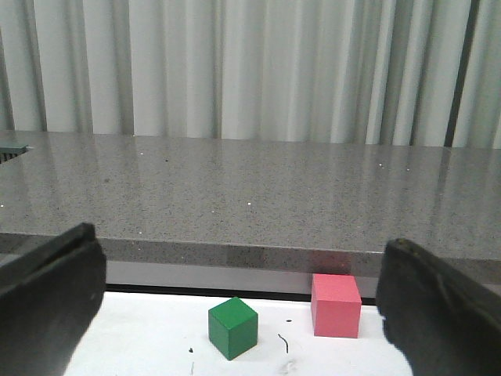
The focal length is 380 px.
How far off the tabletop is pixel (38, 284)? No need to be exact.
35 cm
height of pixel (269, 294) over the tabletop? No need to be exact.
0 cm
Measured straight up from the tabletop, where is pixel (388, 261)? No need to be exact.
34 cm
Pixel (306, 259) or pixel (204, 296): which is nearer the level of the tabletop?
pixel (204, 296)
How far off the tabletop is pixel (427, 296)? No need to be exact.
34 cm
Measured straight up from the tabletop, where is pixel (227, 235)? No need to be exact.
9 cm
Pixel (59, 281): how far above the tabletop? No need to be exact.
35 cm
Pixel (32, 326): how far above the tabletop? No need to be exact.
34 cm
